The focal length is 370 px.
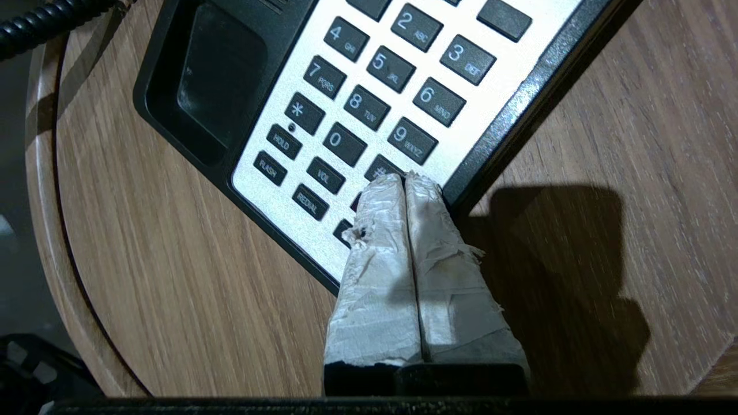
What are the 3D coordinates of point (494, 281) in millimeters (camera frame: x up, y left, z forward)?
(-30, -52, 157)

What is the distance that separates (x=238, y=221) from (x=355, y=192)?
8.6 cm

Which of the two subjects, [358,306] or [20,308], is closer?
[358,306]

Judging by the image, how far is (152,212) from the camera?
21.9 centimetres

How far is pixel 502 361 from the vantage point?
0.07 metres

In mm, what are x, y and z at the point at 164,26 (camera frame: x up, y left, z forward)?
(84, 94, 167)

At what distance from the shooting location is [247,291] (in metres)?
0.20

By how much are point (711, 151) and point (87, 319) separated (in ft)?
1.08

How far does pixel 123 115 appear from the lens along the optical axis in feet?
0.73

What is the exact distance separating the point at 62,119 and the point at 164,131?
12.4cm

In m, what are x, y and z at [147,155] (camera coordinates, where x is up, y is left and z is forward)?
(0.033, 0.131, 0.217)

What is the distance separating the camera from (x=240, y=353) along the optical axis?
0.654ft

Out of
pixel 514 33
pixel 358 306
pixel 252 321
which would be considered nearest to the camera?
pixel 358 306

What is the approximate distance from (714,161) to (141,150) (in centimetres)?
27.4

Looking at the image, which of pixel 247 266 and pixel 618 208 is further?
pixel 247 266

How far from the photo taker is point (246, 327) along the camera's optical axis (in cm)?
19.7

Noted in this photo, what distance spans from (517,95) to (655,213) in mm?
72

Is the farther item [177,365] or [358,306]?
[177,365]

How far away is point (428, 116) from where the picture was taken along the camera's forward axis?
12.9cm

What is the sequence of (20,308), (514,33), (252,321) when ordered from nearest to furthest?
(514,33) < (252,321) < (20,308)

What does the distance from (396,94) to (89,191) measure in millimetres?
218

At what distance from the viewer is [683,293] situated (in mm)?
132

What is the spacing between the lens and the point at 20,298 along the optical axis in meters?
0.43
